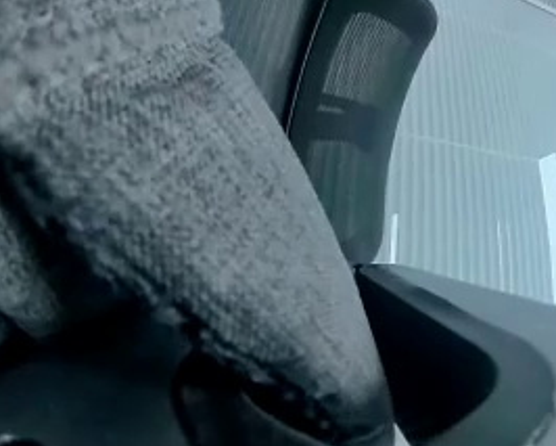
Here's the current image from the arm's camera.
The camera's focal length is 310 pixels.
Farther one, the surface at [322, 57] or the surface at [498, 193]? surface at [498, 193]
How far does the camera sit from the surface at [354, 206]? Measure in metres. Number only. 0.381
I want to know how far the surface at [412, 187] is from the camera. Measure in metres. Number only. 0.509
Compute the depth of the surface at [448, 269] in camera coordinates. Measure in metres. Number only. 0.499
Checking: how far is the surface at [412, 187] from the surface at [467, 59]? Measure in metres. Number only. 0.346
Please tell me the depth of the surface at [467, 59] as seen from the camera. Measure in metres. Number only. 0.543
